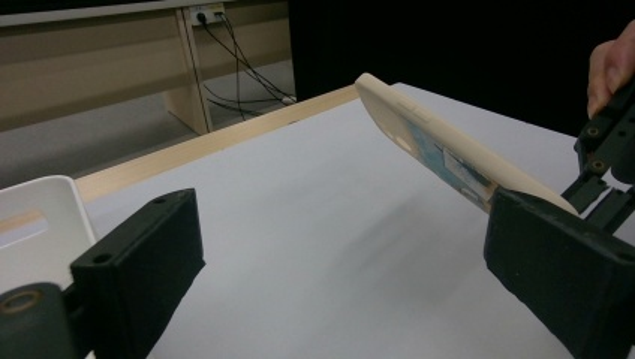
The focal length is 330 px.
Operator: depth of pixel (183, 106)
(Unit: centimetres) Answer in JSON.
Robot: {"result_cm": 140.5}
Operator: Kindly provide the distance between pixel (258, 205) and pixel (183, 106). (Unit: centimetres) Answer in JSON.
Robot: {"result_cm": 119.3}
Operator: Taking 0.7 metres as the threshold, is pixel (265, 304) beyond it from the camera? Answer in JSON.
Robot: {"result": false}
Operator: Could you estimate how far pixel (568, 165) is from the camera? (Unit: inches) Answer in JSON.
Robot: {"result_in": 13.2}
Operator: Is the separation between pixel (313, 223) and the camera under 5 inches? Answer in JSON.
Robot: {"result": false}
